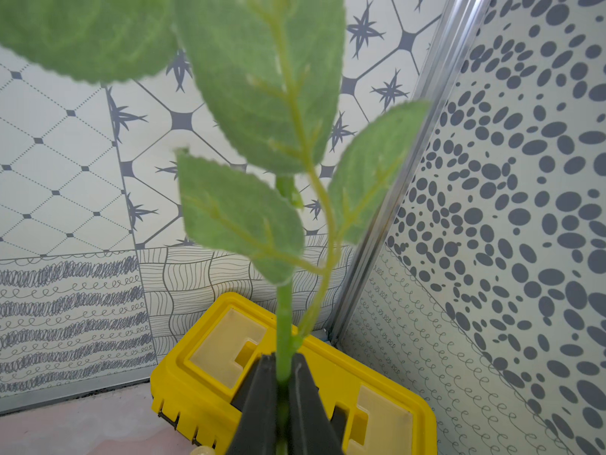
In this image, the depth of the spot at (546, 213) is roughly 0.276 m.
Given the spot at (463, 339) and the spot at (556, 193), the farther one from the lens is the spot at (463, 339).
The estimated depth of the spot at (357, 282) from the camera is 0.539 m.
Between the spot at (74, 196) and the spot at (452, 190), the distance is 0.479 m.
